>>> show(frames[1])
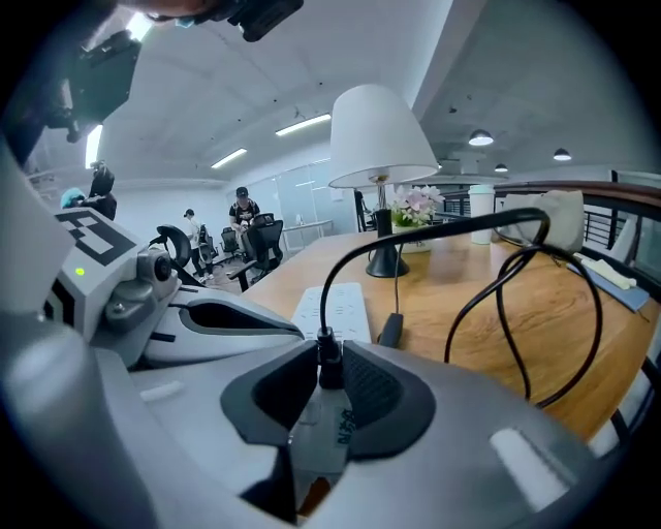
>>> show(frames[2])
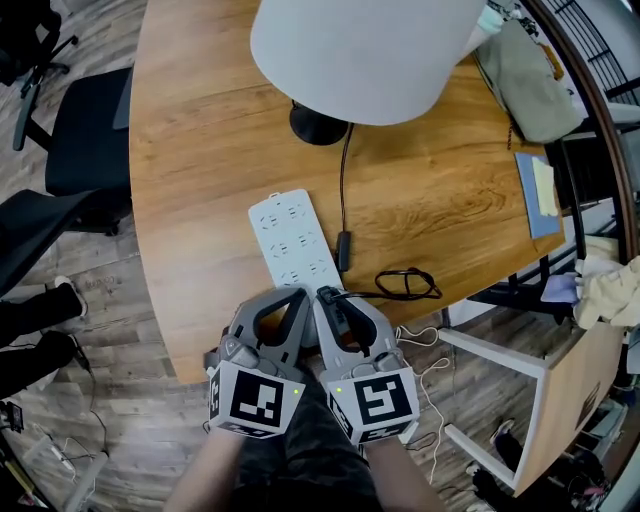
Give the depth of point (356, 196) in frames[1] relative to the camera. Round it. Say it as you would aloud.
four hundred six centimetres

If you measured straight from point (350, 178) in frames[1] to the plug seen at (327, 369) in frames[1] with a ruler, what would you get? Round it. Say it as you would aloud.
thirty-four centimetres

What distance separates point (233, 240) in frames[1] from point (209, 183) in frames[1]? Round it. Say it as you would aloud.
two hundred seven centimetres

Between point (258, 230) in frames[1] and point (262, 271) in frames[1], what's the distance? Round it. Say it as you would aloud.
sixty-eight centimetres

